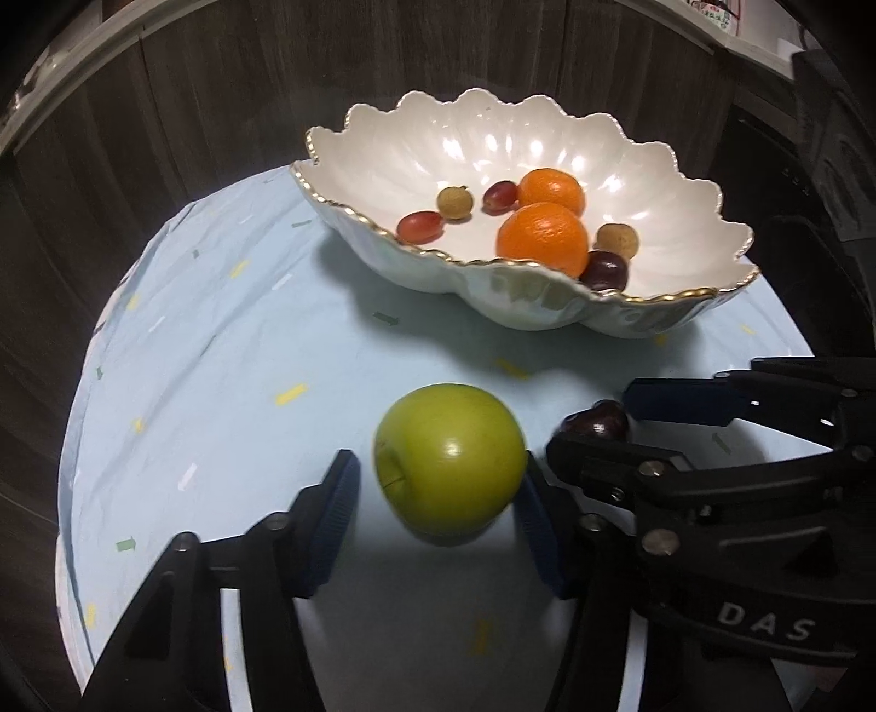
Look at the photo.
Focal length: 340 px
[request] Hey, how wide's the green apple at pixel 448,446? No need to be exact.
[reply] about 4 cm
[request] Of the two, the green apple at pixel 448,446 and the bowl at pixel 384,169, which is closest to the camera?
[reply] the green apple
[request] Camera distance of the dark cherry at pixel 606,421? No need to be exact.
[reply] about 11 cm
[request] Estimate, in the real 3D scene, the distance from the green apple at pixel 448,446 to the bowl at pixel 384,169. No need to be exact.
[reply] about 21 cm
